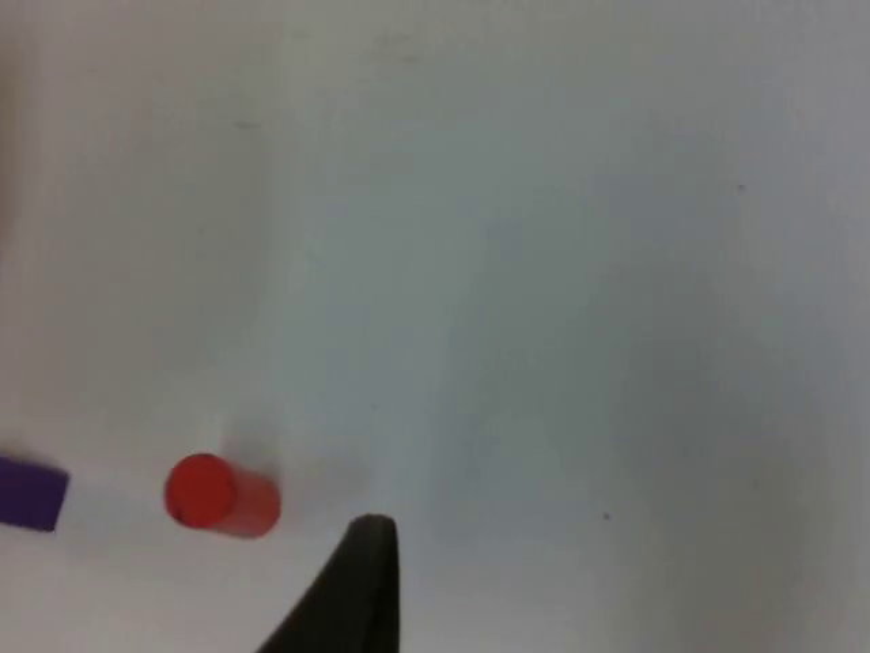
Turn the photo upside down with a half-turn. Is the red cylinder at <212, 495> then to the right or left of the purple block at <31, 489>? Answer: Left.
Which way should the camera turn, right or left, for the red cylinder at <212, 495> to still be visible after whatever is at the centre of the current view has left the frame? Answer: Left.
